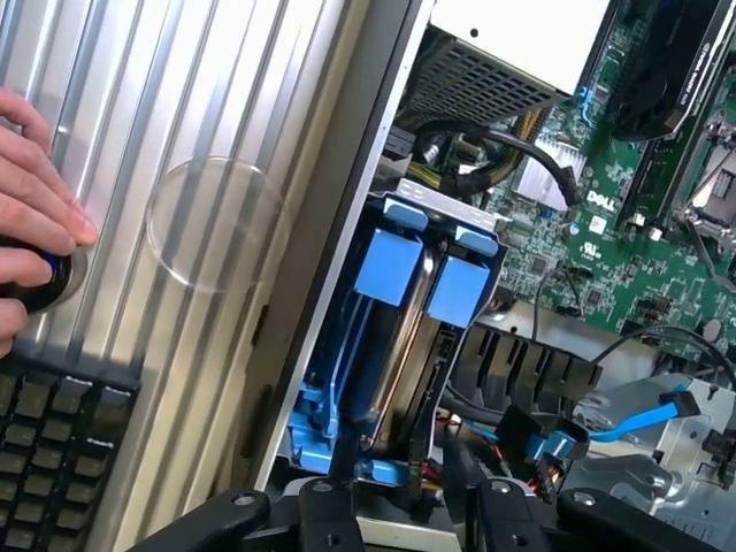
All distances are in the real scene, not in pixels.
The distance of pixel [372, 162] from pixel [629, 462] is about 9 in.
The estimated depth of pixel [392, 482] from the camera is 7 in.
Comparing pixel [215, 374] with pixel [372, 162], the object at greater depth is pixel [215, 374].
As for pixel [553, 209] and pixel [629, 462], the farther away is pixel [553, 209].
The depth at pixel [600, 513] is 4 in.
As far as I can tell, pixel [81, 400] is 11 in from the camera.
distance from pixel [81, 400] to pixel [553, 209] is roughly 14 in
